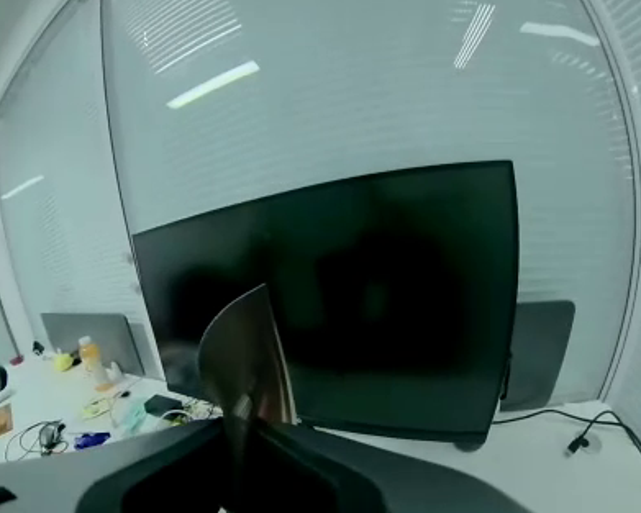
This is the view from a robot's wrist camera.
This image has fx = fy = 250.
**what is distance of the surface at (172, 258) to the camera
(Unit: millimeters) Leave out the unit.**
376

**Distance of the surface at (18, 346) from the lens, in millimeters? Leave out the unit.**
918

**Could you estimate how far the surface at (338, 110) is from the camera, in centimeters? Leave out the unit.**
45.5

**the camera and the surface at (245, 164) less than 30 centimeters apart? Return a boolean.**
false

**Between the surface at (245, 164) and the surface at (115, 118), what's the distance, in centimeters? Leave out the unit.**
46.8

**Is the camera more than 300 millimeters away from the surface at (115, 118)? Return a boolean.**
true

